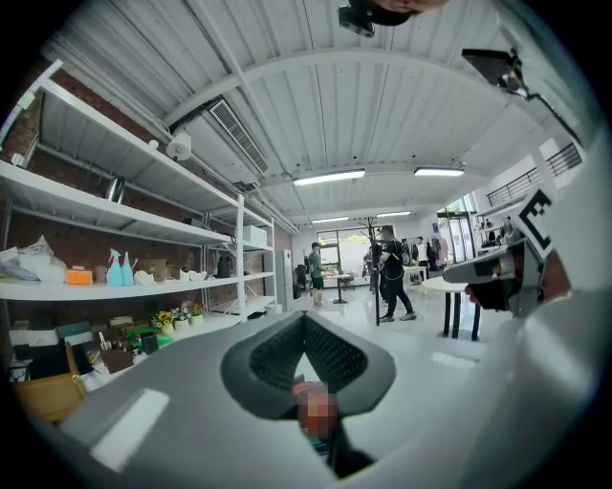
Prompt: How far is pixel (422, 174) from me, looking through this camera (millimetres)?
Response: 1959 mm

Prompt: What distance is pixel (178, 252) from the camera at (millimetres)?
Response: 1251 mm

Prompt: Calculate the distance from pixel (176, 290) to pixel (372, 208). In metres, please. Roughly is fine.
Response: 4.48 m

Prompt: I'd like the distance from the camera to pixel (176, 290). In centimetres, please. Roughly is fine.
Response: 70 cm

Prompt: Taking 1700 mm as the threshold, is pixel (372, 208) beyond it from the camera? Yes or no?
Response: yes

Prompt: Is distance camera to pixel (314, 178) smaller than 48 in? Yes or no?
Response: no

